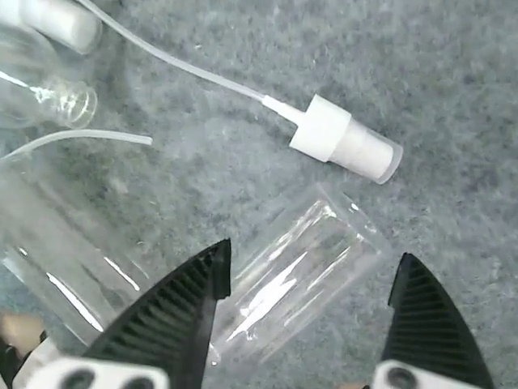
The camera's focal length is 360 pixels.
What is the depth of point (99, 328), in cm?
19.9
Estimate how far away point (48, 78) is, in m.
0.169
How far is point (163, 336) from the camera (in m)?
0.088
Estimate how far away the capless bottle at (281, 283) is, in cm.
18.2
